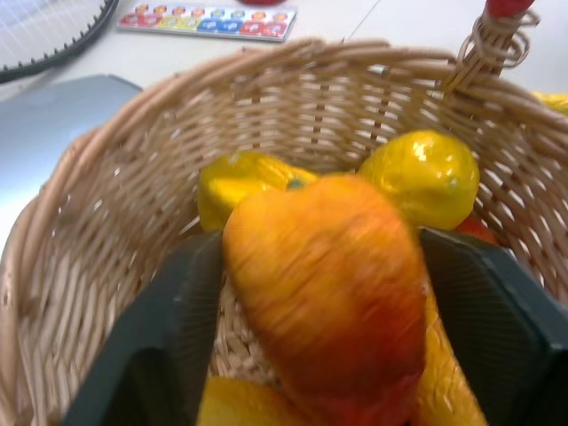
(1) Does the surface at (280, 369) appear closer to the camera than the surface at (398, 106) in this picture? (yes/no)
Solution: yes
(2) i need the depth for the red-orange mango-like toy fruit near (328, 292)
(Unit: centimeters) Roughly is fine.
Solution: 8 cm
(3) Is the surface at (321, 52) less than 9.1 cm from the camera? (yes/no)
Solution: no
